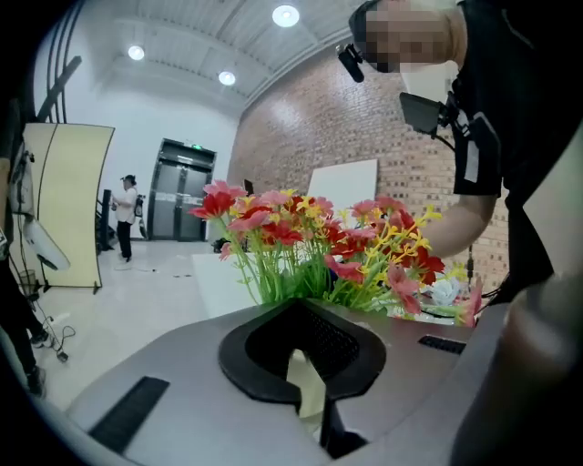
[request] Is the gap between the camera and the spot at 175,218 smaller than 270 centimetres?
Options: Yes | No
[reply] No
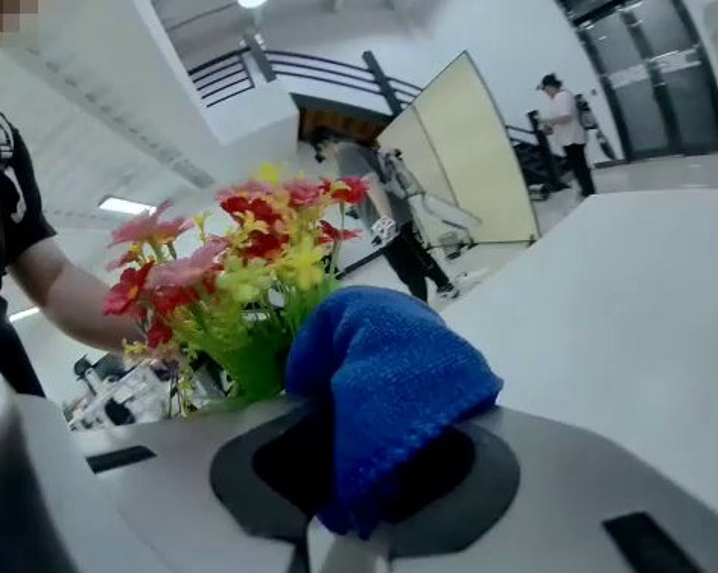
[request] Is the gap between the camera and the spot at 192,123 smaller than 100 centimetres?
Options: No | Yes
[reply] No
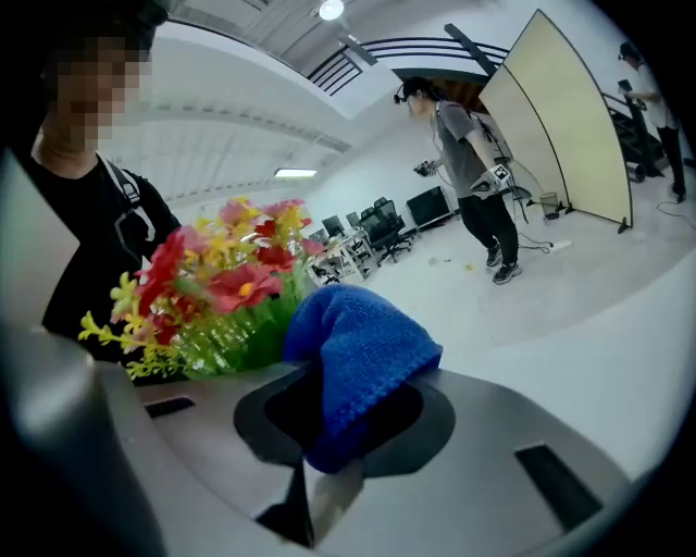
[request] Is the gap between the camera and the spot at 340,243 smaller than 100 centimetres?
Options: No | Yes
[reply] No
